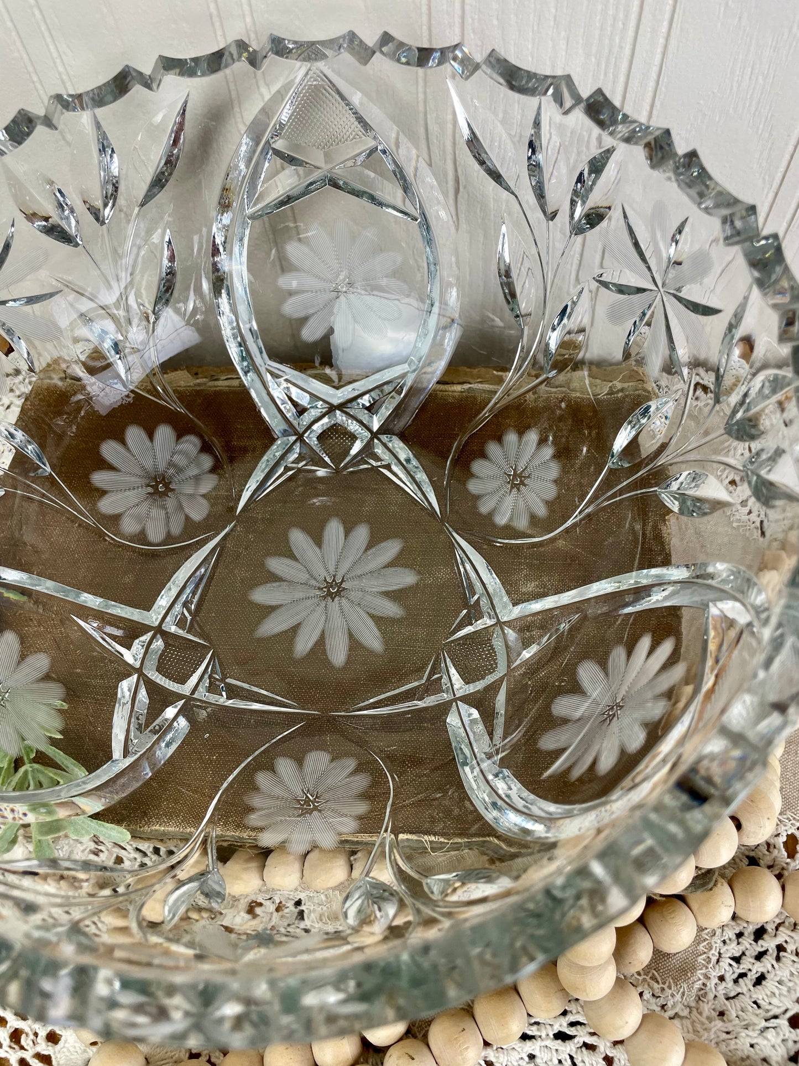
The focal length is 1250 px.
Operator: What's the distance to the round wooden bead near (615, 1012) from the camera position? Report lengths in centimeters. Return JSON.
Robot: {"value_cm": 34.3}
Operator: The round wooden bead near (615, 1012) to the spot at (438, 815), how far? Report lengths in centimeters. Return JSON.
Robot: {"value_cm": 7.2}
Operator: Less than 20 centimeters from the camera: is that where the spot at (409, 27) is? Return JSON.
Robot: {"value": false}
